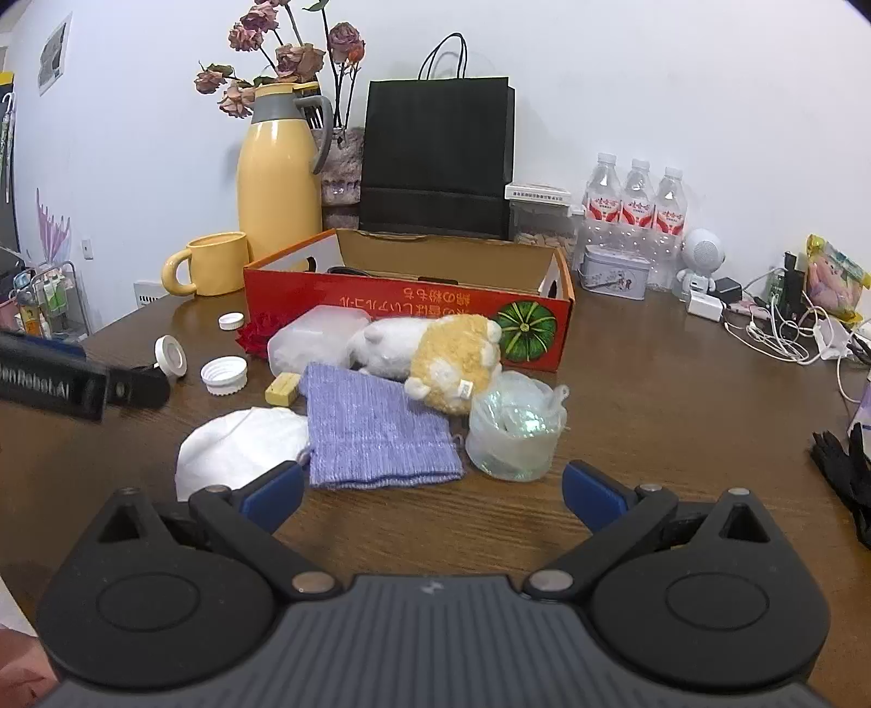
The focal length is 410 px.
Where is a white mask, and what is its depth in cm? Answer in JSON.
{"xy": [240, 441], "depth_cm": 23.4}
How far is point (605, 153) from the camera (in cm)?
57.9
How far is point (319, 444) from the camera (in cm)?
23.7
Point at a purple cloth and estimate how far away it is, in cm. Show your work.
Position in the image: (376, 431)
Edges: (308, 429), (448, 421)
Span in the image = √((448 − 308)² + (429 − 421)²) = 140 px
Real span ≈ 9.2 cm
Depth = focal length × real span / span in the image = 410 × 9.2 / 140 = 26.9 cm
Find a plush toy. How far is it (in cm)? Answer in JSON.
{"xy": [436, 354], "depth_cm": 25.8}
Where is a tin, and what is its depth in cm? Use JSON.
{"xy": [613, 275], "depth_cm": 57.4}
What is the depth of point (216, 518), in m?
0.071
